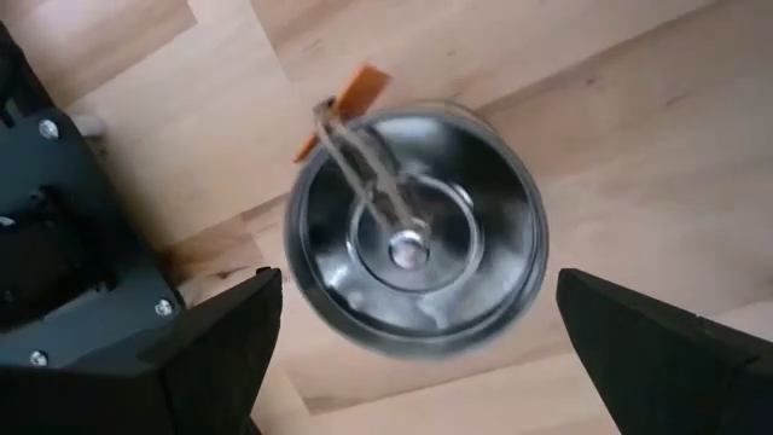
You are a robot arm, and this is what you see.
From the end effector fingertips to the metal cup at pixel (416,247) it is 1.3 centimeters.
